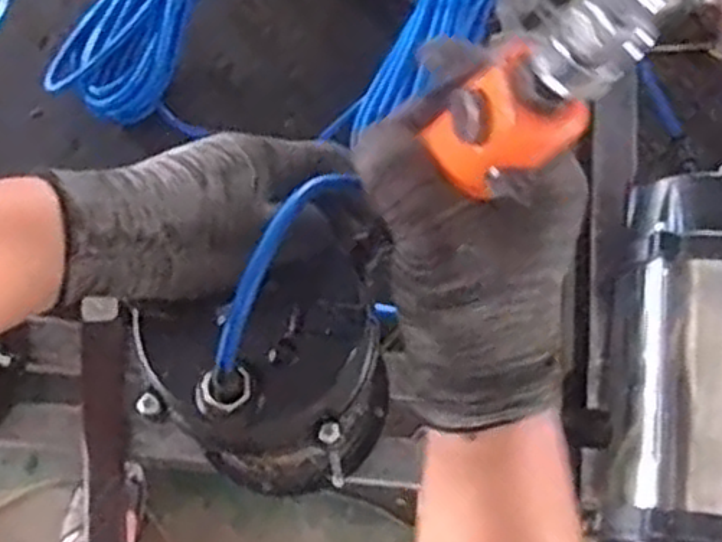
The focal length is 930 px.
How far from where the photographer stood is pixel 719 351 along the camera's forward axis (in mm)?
604

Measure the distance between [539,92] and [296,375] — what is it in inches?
8.21

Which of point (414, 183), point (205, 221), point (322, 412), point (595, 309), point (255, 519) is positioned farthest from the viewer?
point (255, 519)

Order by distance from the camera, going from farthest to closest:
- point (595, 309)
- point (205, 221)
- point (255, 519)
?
1. point (255, 519)
2. point (595, 309)
3. point (205, 221)

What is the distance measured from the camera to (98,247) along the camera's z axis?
38.8 cm

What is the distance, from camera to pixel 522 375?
37.1 centimetres

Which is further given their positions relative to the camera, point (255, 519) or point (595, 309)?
point (255, 519)

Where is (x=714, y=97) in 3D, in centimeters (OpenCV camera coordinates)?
(29.5, -14.5, 76.5)

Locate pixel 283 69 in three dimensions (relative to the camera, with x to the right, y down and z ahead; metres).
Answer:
(-0.066, -0.171, 0.784)

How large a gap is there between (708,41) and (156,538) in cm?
106.3

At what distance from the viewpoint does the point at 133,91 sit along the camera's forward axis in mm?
730

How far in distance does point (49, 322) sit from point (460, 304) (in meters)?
0.458

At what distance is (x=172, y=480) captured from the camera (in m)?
1.430

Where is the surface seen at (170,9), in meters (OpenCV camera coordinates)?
(-0.150, -0.207, 0.733)

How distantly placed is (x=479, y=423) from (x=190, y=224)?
0.486 ft

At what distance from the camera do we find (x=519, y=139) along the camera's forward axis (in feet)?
1.014

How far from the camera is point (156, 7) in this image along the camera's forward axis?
0.733 m

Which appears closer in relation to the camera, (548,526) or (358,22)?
(548,526)

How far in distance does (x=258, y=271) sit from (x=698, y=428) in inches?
13.37

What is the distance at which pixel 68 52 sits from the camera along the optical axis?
29.23 inches

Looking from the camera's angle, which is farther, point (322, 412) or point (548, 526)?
point (322, 412)

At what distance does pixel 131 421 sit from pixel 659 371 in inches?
14.62

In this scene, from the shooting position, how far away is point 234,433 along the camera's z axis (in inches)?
17.92
